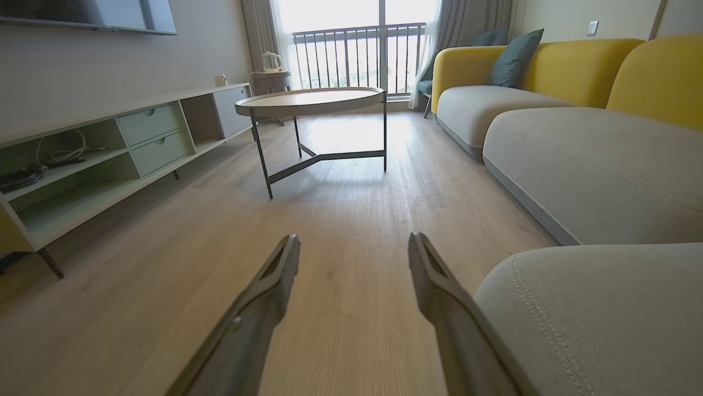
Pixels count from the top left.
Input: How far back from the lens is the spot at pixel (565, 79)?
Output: From the viewpoint of this photo, the spot at pixel (565, 79) is 1501 mm away.
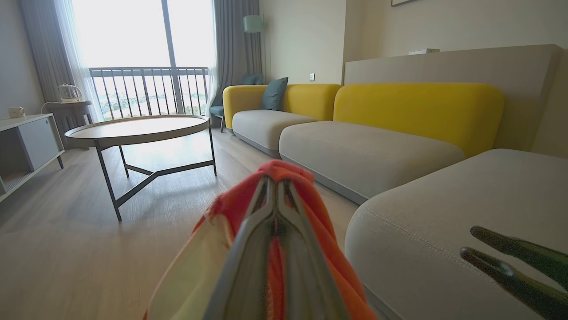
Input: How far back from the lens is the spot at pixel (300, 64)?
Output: From the viewpoint of this photo, the spot at pixel (300, 64) is 2738 mm away.
